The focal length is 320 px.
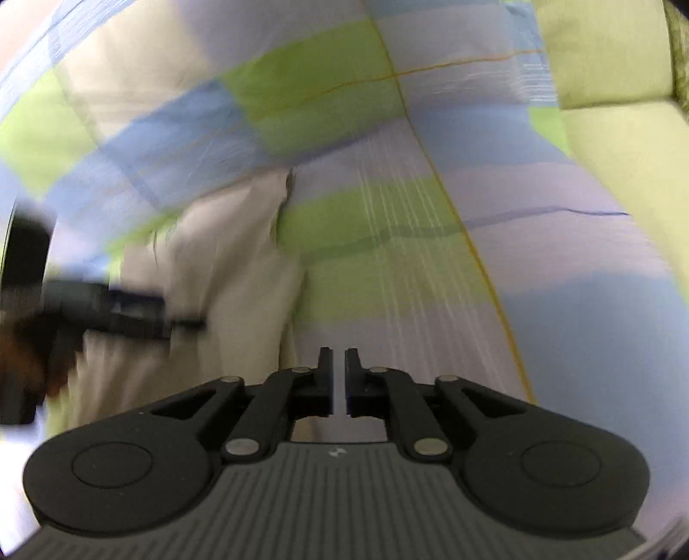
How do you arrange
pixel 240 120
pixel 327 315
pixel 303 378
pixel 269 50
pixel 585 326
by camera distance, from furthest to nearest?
1. pixel 240 120
2. pixel 269 50
3. pixel 327 315
4. pixel 585 326
5. pixel 303 378

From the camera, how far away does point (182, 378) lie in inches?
8.31

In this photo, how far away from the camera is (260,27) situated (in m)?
0.241

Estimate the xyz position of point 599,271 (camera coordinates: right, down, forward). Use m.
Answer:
(0.180, -0.003, 0.162)

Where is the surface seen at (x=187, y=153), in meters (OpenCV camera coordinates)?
(-0.189, -0.154, 0.344)

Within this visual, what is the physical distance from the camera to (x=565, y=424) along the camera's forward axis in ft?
0.171

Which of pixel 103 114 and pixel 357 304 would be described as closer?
pixel 357 304

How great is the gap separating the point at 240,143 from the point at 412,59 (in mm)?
223

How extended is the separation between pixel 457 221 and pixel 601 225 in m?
0.126

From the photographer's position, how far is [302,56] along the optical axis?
273 millimetres

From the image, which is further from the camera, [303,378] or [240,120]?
[240,120]

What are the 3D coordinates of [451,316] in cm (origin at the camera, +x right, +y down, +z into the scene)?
(6.9, 2.4, 18.3)

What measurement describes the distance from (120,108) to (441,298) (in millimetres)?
402

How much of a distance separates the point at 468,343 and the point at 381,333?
5.4 cm

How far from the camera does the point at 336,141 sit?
35.9 centimetres

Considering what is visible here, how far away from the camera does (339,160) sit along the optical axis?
33.8cm

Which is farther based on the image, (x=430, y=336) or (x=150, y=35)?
(x=150, y=35)

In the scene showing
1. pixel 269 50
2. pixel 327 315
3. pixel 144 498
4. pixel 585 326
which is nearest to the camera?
pixel 144 498

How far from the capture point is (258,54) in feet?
0.868

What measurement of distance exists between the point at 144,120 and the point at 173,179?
3.72 inches

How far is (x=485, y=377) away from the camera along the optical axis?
15.3 cm

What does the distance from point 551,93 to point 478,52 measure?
113mm

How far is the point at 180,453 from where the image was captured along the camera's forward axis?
4.8 centimetres
